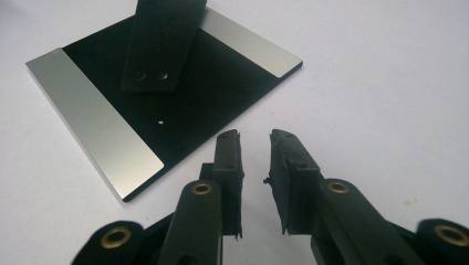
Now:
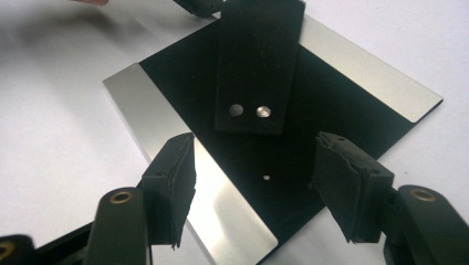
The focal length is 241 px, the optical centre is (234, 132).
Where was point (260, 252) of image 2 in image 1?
[148, 173]
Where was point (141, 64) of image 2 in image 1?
[63, 49]
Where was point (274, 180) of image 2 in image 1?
[167, 123]
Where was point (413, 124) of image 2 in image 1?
[278, 78]
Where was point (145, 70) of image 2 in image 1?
[67, 53]
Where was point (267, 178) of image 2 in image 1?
[161, 122]
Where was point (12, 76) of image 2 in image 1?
out of view
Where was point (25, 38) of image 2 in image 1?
out of view
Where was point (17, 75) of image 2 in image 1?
out of view
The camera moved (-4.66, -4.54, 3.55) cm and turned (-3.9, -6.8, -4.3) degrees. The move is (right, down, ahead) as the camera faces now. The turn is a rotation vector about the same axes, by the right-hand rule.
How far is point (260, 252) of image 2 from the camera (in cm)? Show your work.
In image 1: (148, 173)
Lens distortion: small
Corrected for the turn = (148, 173) rotated by (3.9, 6.8, 4.3) degrees = (178, 150)
Disparity in y = 150 - 252 = -102 px
Pixels from centre = 150 - 132 = 18 px
Depth = (focal length * move down - pixels from centre * move ahead) / disparity = (241 * (-4.54) - 18 * 3.55) / (-102) = (-1094.14 - 63.9) / (-102) = -1158.04 / (-102) = 11.4 cm
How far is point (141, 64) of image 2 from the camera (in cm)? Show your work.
In image 1: (63, 49)
Lens distortion: small
Corrected for the turn = (63, 49) rotated by (3.9, 6.8, 4.3) degrees = (106, 26)
Disparity in y = 26 - 64 = -38 px
Pixels from centre = 26 - 132 = -106 px
Depth = (focal length * move down - pixels from centre * move ahead) / disparity = (241 * (-4.54) - (-106) * 3.55) / (-38) = (-1094.14 - (-376.3)) / (-38) = -717.84 / (-38) = 18.9 cm
